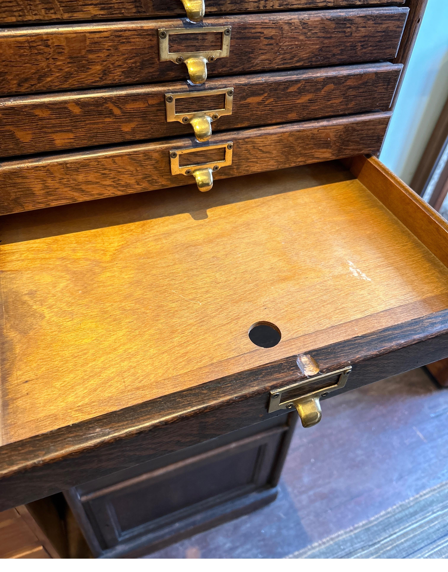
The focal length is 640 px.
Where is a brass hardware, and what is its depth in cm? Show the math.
Location: (308, 395)
Edge pixels: (268, 412), (351, 370)
Size in the image = sqrt((351 - 268)^2 + (412 - 370)^2) = 93 px
Real size ≈ 8.6 cm
Depth = focal length * real size / size in the image = 640 * 8.6 / 93 = 59.2 cm
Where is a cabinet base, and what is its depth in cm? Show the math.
Location: (194, 524)
Edge pixels: (99, 557), (276, 492)
Size in the image = sqrt((276 - 99)^2 + (557 - 492)^2) = 189 px
Real size ≈ 28.1 cm
Depth = focal length * real size / size in the image = 640 * 28.1 / 189 = 95.2 cm
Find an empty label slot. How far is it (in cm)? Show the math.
Location: (195, 42)
Edge pixels: (168, 43), (222, 40)
Size in the image = sqrt((222 - 168)^2 + (43 - 40)^2) = 54 px
Real size ≈ 5.2 cm
Depth = focal length * real size / size in the image = 640 * 5.2 / 54 = 61.6 cm
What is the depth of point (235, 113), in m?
0.683
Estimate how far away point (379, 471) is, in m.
1.043
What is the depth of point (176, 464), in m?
0.806
